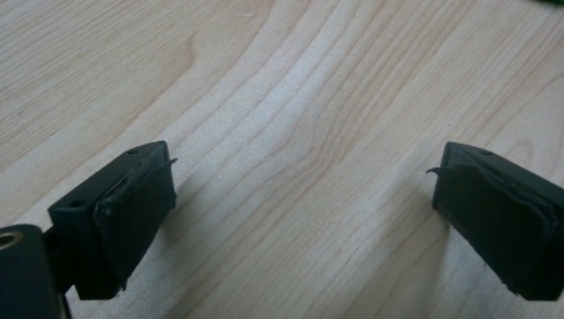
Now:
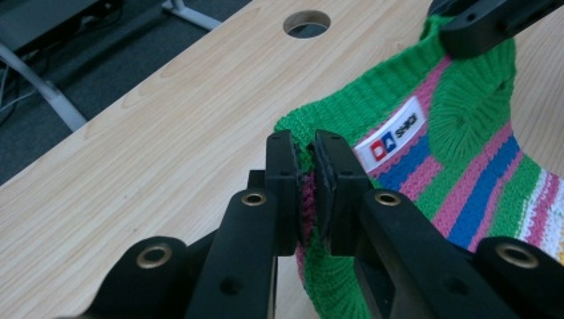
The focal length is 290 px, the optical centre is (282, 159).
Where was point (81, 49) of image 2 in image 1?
out of view
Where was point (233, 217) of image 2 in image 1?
on the gripper
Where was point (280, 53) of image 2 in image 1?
out of view
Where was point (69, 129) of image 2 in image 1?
out of view
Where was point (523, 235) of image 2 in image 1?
out of view
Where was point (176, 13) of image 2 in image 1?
out of view
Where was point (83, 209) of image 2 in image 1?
out of view
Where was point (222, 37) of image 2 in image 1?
out of view
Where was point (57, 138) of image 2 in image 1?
out of view
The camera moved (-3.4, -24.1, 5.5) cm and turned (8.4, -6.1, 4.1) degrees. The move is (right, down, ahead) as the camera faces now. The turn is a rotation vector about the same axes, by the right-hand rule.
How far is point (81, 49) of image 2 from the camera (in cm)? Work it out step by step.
In image 1: out of view, so can't triangulate
Depth by eye ~ 141.4 cm
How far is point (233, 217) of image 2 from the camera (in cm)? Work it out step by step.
In image 1: it moves with the camera, so can't triangulate
Depth by eye ~ 6.9 cm
